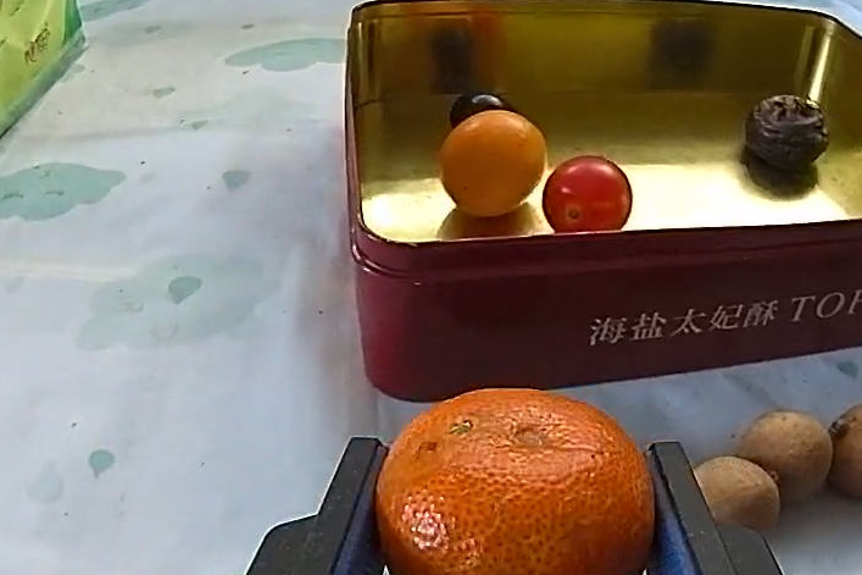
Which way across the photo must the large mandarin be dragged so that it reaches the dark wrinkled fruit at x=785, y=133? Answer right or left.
Right
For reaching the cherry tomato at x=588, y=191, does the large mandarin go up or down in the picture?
Up
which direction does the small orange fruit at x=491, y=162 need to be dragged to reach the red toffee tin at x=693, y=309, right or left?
Right
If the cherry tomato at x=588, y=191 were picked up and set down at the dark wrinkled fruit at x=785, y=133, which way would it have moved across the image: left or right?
Right
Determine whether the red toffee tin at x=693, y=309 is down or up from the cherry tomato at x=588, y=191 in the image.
Down
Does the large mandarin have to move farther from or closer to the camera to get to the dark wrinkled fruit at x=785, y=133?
Farther
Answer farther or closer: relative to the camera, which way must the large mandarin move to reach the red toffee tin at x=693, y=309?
Farther
